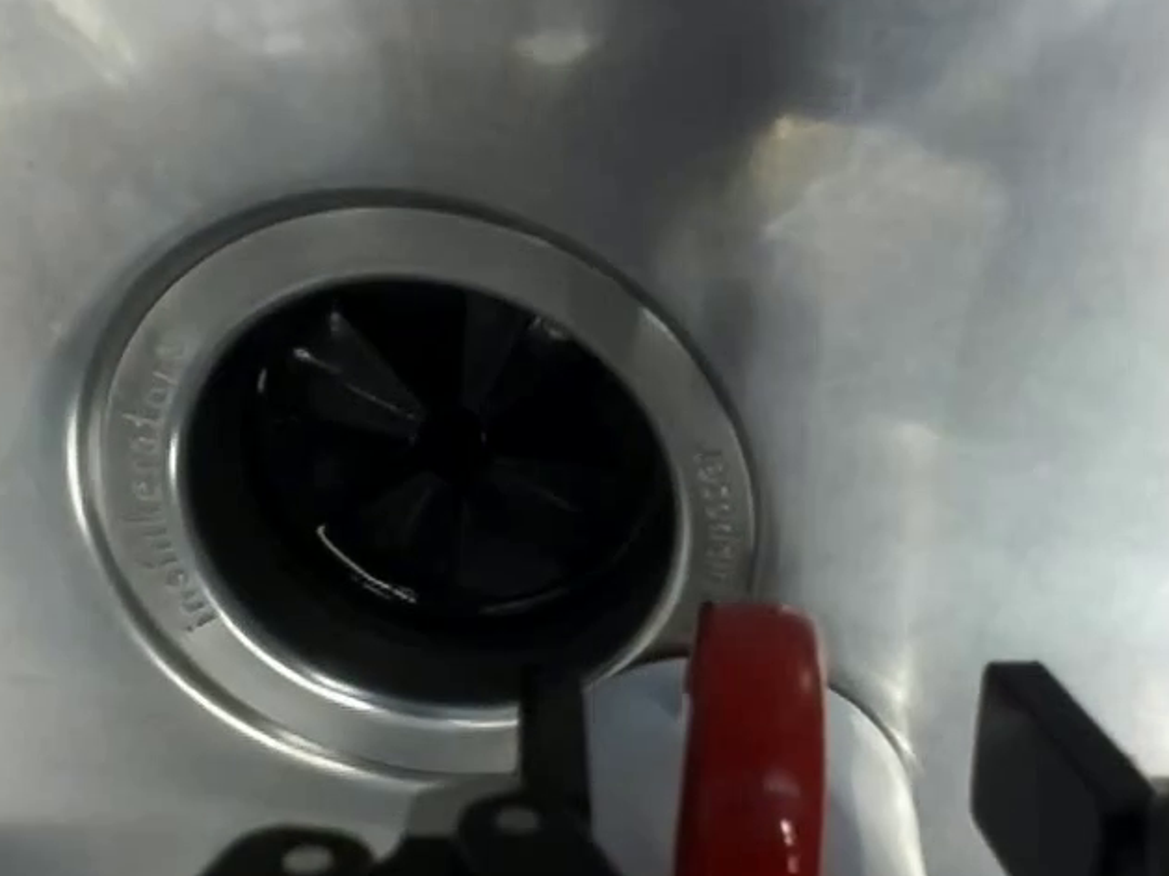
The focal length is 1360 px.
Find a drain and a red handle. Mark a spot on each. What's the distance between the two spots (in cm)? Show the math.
Drain: pixel (413, 473), depth ≈ 26.1 cm
Red handle: pixel (751, 757), depth ≈ 15.4 cm
Offset across the image ≈ 6.2 cm
Depth offset = 26.1 - 15.4 = 10.7 cm
Distance = sqrt(offset across the image^2 + depth offset^2) = sqrt(6.2^2 + 10.7^2) = 12.4 cm
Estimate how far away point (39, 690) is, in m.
0.265
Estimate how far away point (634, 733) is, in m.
0.225
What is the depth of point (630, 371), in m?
0.212
